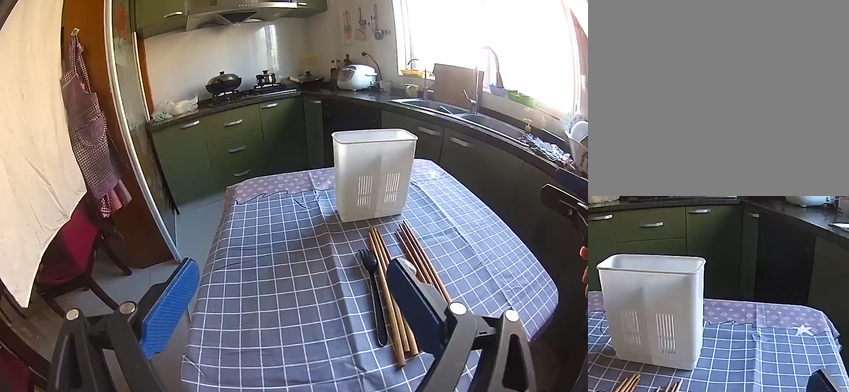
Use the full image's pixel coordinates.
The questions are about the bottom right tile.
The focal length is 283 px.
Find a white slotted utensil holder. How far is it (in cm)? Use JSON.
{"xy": [655, 309], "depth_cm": 37.7}
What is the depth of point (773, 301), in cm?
157.9
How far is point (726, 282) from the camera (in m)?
2.115
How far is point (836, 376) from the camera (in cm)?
37.9
